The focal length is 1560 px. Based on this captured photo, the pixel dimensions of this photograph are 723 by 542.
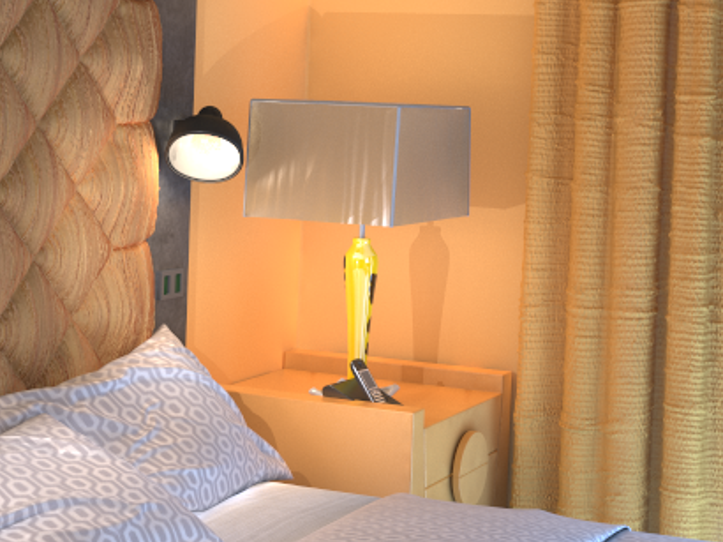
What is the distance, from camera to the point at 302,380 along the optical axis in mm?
4483

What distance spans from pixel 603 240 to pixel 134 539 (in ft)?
5.43

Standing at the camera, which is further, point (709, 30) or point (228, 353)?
point (228, 353)

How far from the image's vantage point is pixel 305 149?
389 centimetres

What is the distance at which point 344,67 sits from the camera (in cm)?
460

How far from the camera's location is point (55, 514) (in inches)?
114

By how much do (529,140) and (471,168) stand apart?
33 cm

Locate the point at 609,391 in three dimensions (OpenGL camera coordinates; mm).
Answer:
(650, -314, -4101)

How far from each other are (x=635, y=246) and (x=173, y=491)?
1402mm

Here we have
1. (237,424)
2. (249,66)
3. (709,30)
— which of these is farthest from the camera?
(249,66)

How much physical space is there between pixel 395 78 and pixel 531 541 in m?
1.82

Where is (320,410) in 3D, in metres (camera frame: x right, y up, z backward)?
(-0.10, -0.34, -3.93)

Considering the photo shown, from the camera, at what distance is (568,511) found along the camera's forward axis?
4167 millimetres

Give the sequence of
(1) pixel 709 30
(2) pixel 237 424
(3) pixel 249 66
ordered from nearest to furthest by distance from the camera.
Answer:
(2) pixel 237 424 < (1) pixel 709 30 < (3) pixel 249 66

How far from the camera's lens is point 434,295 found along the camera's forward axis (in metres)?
4.53

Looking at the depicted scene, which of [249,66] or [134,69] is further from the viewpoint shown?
[249,66]

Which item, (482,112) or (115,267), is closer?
(115,267)

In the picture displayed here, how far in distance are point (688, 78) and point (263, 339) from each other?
1449mm

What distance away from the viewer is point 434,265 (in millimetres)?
4526

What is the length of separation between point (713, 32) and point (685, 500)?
120 cm

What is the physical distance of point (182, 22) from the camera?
12.9 ft

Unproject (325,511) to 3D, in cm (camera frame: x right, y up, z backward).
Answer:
(-8, -53, -352)

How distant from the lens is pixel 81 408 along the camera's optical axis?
11.2ft
